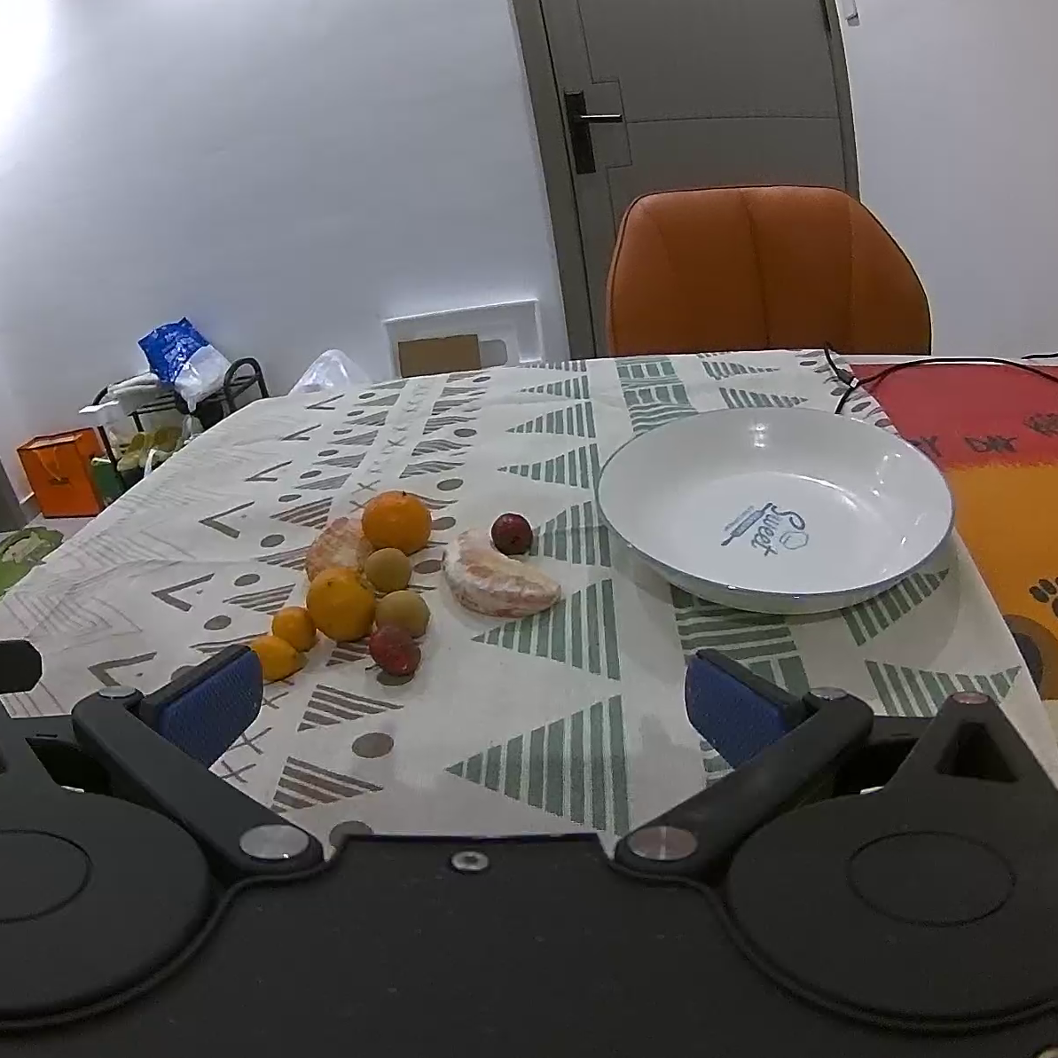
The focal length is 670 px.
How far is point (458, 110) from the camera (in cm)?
158.7
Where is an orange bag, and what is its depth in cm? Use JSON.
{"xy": [54, 462], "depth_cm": 227.2}
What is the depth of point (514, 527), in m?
0.384
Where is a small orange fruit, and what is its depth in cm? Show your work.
Location: (395, 518)
Endpoints: (363, 514), (430, 528)
Size in the image = √((430 - 363)² + (528 - 514)²) = 68 px
Real size ≈ 4.2 cm
Depth = focal length · real size / size in the image = 670 · 4.2 / 68 = 41.4 cm
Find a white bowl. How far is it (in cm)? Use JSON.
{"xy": [764, 510], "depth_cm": 36.9}
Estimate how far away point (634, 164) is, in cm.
157.1
